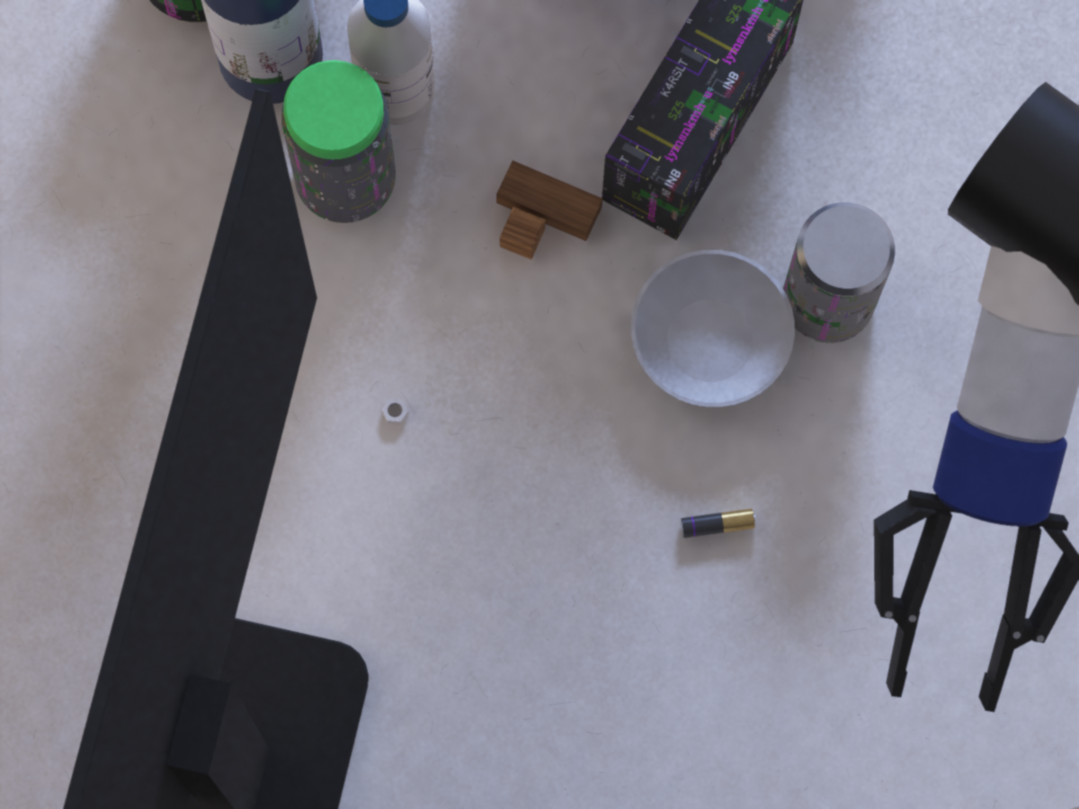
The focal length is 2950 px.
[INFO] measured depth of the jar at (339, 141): 2.0 m
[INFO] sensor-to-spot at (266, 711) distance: 2.0 m
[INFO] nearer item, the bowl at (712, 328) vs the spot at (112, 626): The spot at (112, 626)
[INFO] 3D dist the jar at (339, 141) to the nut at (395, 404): 0.2 m
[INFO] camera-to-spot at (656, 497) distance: 2.1 m
